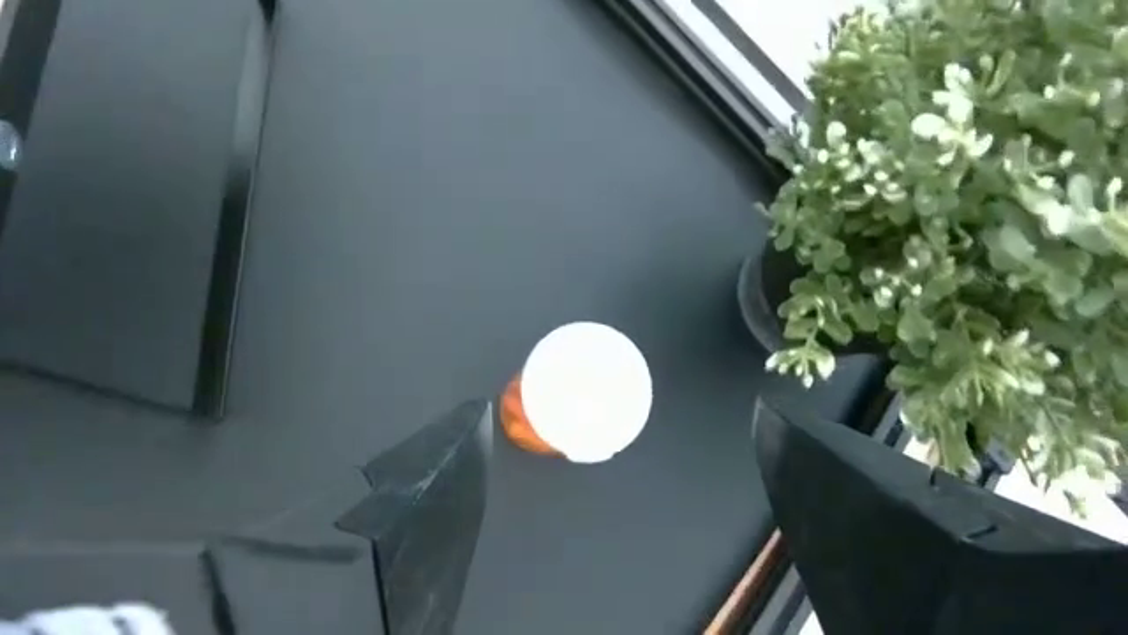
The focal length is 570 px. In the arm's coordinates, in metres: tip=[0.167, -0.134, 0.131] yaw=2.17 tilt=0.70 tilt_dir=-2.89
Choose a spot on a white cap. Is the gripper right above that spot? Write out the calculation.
White cap: at (586, 376)
Where the gripper would land: (495, 459)
Error right in the picture ≈ 0.017 m
Error up in the picture ≈ 0.023 m
Picture right, in the arm's axes = (cos(yaw), sin(yaw)) = (cos(2.17), sin(2.17)) = (-0.564, 0.826)
Picture up, in the arm's axes = (-sin(yaw), cos(yaw)) = (-0.826, -0.564)
Move = error right * picture right + error up * picture up = 0.017 * (-0.564, 0.826) + 0.023 * (-0.826, -0.564) = (-0.029, 0.001) m
Target = tip + move = (0.167, -0.134) + (-0.029, 0.001) = (0.138, -0.133) m
Distance to move = sqrt((-0.029)^2 + 0.001^2) = 0.029 m
Lined up (within 0.02 m)? 0.029 >= 0.02, so no
